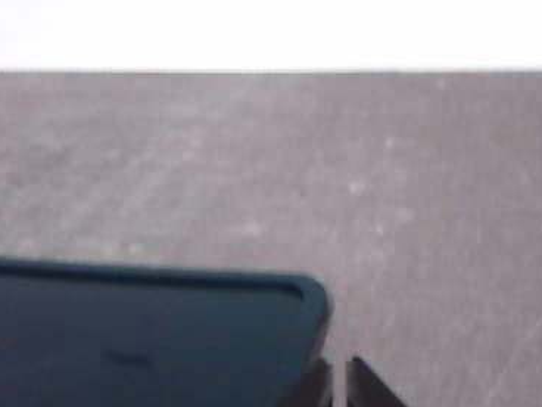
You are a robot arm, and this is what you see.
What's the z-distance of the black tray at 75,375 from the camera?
32.6 cm
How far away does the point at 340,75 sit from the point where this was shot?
71.4 cm
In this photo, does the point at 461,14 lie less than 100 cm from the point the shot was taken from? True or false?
true
